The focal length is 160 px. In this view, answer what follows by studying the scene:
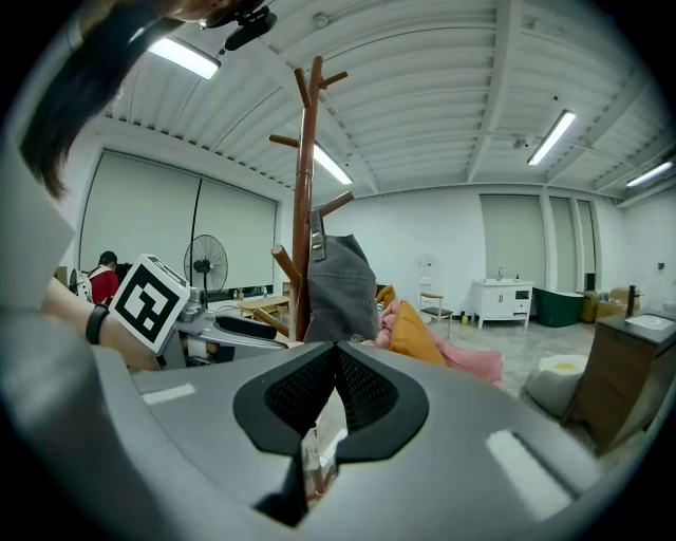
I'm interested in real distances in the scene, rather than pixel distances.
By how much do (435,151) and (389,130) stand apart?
0.92m

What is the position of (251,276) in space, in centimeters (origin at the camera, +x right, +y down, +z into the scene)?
(-185.0, 26.6, 314.2)

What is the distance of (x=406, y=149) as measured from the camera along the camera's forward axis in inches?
81.77

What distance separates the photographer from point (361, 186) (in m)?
3.48

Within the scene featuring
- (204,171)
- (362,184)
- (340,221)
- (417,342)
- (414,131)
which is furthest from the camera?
(340,221)

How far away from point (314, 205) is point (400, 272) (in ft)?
9.06

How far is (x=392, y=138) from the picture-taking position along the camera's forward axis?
1884mm

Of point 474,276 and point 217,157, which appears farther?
point 474,276

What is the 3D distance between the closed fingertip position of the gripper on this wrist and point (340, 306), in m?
0.11

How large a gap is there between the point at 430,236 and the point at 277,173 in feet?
10.82

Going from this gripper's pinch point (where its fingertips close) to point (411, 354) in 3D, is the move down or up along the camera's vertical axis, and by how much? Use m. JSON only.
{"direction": "down", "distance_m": 0.178}

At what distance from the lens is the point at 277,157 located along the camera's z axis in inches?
92.66

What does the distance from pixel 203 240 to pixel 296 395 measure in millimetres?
2443

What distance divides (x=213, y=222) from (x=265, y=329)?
3.15 meters

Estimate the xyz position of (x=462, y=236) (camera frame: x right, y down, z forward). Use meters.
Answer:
(2.354, -0.528, 2.591)

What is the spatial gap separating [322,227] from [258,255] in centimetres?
345.1

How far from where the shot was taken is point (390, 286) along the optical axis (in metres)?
2.92

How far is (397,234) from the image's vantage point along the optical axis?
10.470 feet

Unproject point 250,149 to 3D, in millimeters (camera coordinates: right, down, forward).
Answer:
(-1407, -1827, 2038)

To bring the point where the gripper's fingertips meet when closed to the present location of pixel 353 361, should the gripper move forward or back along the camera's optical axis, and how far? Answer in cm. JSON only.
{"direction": "back", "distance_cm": 2.0}

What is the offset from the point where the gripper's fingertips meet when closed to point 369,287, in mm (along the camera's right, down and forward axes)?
(50, -18, 119)

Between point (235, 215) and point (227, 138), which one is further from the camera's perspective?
point (235, 215)

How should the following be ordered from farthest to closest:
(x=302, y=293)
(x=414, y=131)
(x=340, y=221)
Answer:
(x=340, y=221)
(x=414, y=131)
(x=302, y=293)

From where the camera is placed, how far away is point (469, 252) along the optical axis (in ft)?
8.27

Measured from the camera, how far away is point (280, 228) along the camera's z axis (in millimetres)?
3465

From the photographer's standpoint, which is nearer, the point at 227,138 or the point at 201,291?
the point at 201,291

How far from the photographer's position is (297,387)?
7.3cm
